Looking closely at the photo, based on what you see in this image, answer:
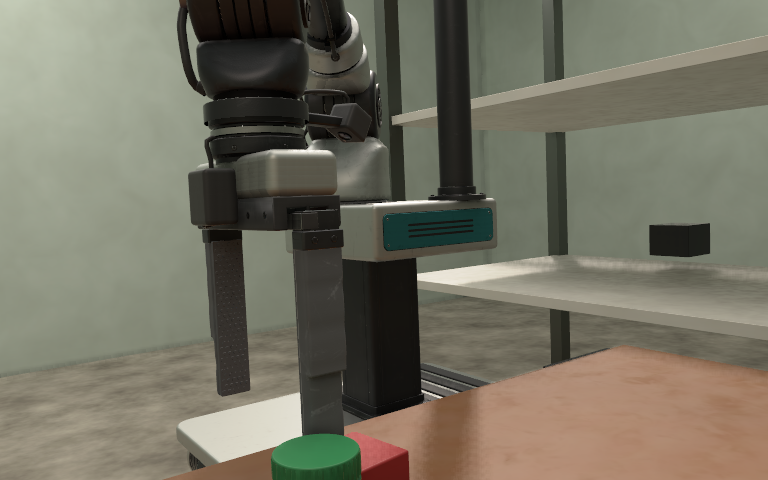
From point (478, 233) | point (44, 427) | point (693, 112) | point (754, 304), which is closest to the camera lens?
point (478, 233)

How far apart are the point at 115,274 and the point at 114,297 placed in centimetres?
15.7

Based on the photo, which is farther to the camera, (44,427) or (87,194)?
(87,194)

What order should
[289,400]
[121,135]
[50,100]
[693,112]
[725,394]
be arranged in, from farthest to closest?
[121,135] > [50,100] > [693,112] > [289,400] > [725,394]

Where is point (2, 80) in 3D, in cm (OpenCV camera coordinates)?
(-233.9, -97.8, 384.5)

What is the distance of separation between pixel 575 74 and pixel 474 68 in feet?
3.753

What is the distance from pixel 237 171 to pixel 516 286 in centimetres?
187.8

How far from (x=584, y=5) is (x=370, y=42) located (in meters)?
1.810

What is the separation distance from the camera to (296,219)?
0.362 m

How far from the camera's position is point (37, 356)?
157.56 inches

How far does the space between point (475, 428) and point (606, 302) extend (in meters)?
1.299

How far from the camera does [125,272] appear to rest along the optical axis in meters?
4.300

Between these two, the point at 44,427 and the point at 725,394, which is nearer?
the point at 725,394

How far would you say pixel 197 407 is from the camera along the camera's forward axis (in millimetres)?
3153

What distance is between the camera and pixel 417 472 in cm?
53.2

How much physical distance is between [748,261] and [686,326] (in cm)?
323.2

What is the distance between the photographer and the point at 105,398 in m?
3.367

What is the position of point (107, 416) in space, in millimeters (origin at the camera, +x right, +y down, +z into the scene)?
(-1355, 865, 3074)

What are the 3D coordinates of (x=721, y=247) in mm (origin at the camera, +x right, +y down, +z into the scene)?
(2393, 53, 4446)

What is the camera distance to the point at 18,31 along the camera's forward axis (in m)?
3.887

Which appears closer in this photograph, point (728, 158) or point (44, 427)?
point (44, 427)

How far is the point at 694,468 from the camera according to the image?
1.698 ft

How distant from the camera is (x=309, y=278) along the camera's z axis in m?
0.359
